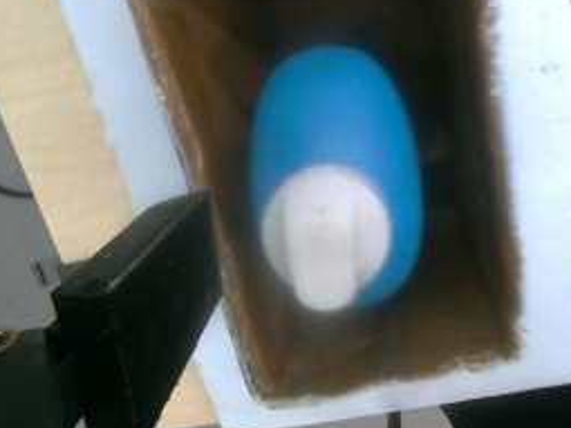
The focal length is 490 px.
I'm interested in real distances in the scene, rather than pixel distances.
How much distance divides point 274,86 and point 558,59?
0.678ft

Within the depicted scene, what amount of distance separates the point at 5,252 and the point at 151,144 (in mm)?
1024

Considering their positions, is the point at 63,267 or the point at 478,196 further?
the point at 63,267

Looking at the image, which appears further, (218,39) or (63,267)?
(63,267)

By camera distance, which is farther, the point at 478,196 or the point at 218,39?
the point at 218,39

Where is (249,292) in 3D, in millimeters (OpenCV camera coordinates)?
(-12, 28, 180)

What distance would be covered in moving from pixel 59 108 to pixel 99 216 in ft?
0.260

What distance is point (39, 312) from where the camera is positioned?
1.230 m

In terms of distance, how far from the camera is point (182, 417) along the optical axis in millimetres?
405

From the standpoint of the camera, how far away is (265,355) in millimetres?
183

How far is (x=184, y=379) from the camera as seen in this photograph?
391 mm

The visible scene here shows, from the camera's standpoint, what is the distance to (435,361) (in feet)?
0.541

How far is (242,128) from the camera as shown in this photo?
0.207m

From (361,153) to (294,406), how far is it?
0.319 feet

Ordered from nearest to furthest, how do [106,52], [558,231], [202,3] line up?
1. [202,3]
2. [558,231]
3. [106,52]

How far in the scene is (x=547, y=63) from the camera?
0.267 m

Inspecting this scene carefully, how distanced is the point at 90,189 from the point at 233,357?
6.29 inches

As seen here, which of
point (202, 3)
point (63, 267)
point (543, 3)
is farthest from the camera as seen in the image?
point (63, 267)

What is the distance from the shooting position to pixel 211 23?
0.194 meters

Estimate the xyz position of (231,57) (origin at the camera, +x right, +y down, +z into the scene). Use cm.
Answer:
(-2.2, -6.7, 21.0)

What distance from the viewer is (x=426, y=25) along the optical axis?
26.9 centimetres

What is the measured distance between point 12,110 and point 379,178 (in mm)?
326

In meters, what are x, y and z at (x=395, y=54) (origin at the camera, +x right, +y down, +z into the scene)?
(0.066, -0.095, 0.282)
